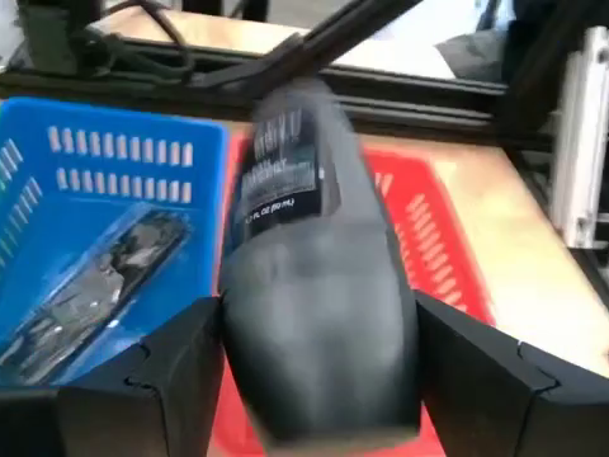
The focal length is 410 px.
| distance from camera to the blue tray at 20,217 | 201 mm |
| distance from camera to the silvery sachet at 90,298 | 187 mm |
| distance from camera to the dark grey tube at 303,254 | 90 mm |
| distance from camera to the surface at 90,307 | 184 mm |
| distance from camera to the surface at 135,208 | 226 mm |
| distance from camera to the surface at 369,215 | 95 mm |
